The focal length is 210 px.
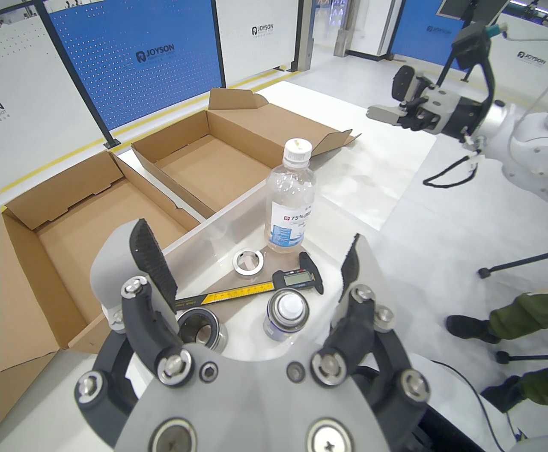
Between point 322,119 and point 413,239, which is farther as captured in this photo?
point 413,239

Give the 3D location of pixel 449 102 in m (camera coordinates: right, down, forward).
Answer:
(0.275, -0.183, 0.274)

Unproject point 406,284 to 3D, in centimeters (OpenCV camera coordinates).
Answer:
(79.6, 30.1, 107.4)

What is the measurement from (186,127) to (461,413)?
1055 millimetres

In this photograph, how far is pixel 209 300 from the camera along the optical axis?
29.6cm

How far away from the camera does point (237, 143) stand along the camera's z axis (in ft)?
1.678

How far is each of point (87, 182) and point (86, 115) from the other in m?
2.019

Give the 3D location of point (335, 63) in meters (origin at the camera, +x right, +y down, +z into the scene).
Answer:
(1.377, -2.996, 3.579)

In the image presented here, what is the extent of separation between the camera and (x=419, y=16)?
3.068 m

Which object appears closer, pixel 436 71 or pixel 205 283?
pixel 205 283

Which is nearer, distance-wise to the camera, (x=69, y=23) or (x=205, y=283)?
(x=205, y=283)

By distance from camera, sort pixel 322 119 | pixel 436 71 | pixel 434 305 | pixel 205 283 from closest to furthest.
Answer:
pixel 205 283, pixel 322 119, pixel 434 305, pixel 436 71

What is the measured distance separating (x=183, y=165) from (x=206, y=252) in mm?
284

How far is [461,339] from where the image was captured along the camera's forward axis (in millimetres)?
902

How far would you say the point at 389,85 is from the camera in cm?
296.4

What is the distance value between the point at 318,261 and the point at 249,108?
52.5 centimetres

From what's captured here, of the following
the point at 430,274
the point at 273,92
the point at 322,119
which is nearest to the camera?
the point at 322,119

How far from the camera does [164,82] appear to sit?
206.8 cm

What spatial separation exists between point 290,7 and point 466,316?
159.63 inches

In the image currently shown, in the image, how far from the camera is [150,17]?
164.8 centimetres

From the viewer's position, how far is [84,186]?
0.400m

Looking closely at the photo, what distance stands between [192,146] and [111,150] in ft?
6.644

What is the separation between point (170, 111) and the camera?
230.9 centimetres
